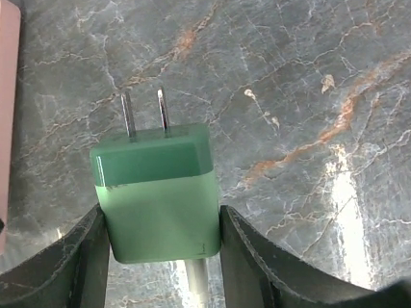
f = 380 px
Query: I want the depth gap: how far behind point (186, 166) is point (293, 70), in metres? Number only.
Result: 0.119
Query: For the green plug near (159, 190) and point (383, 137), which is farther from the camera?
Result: point (383, 137)
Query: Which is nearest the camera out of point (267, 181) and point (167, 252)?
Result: point (167, 252)
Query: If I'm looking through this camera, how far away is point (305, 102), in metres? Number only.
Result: 0.242
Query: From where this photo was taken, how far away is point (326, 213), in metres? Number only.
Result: 0.246
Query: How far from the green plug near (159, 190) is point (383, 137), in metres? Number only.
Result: 0.163
